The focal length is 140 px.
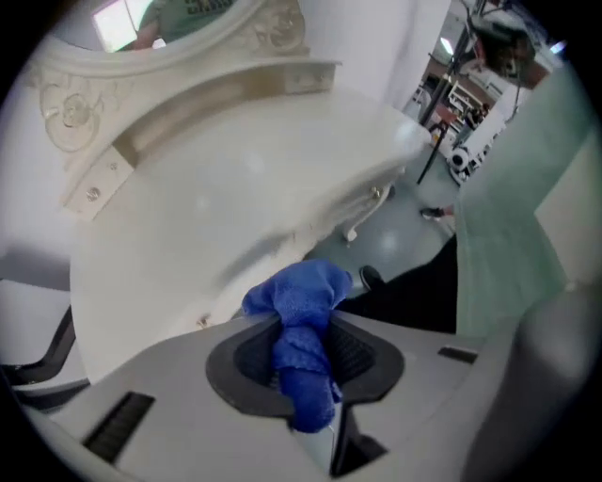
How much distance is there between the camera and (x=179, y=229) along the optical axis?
0.450 feet

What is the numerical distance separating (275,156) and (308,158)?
4.4cm

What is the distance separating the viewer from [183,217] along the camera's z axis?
0.141 m

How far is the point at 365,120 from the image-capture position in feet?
0.753

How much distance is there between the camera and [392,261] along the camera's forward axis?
38.75 inches

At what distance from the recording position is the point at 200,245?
0.440 ft

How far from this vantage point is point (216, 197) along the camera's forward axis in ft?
0.494

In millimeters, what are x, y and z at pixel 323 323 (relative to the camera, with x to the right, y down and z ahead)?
(15, 57, 89)

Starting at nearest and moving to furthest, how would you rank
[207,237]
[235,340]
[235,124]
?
[235,340] → [207,237] → [235,124]

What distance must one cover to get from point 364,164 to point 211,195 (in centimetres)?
20.4

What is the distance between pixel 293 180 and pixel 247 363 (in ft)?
0.557

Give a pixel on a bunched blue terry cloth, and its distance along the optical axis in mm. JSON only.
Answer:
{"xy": [302, 329], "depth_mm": 85}

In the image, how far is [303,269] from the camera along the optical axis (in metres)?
0.105

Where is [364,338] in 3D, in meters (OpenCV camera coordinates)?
(0.034, 0.052, 0.064)

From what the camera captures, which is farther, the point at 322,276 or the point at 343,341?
the point at 322,276

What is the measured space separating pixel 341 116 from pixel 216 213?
295 mm

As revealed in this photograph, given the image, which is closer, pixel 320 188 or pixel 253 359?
pixel 253 359

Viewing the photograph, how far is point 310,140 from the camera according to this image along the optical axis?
0.610 ft
